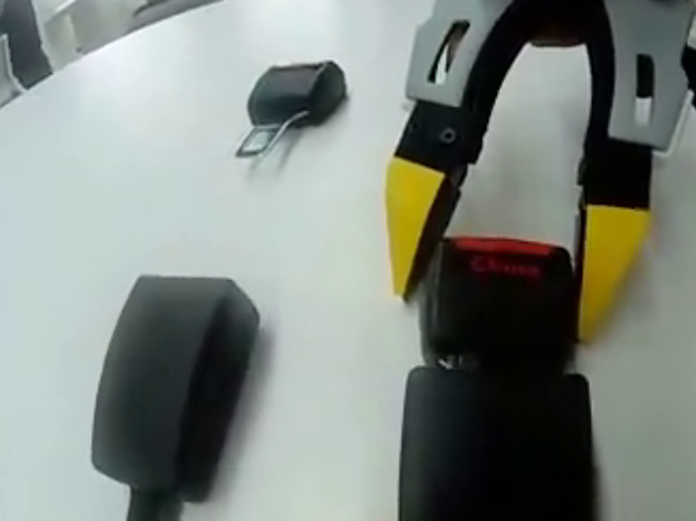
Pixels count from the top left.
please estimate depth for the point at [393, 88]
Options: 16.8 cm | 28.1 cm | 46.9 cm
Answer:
28.1 cm
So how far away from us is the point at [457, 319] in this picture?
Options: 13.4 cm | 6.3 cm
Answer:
13.4 cm
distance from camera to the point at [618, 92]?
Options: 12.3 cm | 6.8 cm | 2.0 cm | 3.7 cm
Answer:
12.3 cm
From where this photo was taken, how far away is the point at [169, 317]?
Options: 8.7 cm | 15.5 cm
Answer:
15.5 cm
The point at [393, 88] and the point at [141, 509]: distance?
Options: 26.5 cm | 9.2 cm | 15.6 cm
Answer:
26.5 cm
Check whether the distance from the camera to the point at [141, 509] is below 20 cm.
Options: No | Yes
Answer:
Yes
